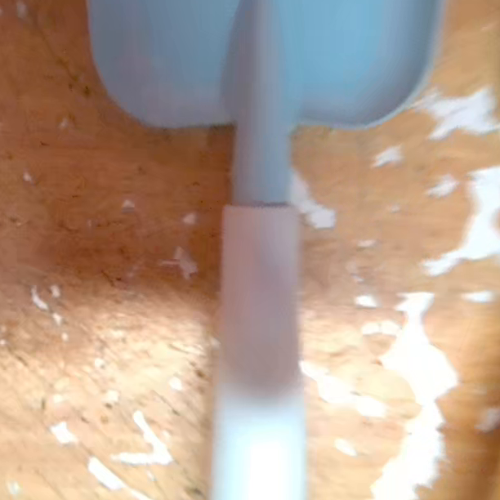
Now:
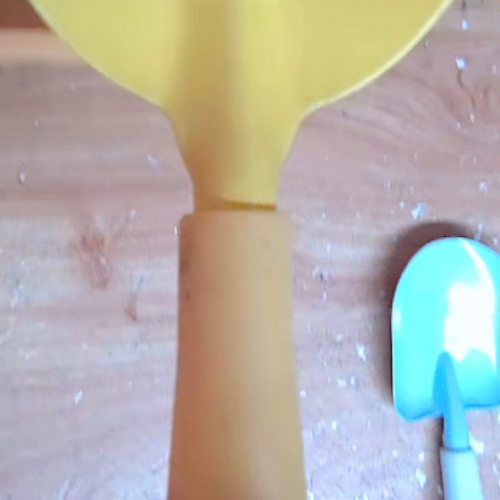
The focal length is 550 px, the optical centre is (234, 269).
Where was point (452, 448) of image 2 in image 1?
[249, 199]
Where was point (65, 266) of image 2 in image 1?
out of view
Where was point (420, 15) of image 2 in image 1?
out of view
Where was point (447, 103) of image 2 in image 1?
out of view
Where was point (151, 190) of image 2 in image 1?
out of view
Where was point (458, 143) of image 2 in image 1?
out of view
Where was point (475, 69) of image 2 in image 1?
out of view
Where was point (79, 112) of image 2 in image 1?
out of view
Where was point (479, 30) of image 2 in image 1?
out of view
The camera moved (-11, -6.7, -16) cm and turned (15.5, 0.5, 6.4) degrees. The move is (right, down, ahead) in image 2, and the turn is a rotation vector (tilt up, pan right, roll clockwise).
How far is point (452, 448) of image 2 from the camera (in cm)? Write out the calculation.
Match in image 1: (249, 199)
Lens distortion: small, but non-square pixels can throw off triangulation
Estimated depth ≈ 28.0 cm
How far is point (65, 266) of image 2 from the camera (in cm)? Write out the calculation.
Match in image 1: out of view, so can't triangulate
Estimated depth ≈ 25.7 cm
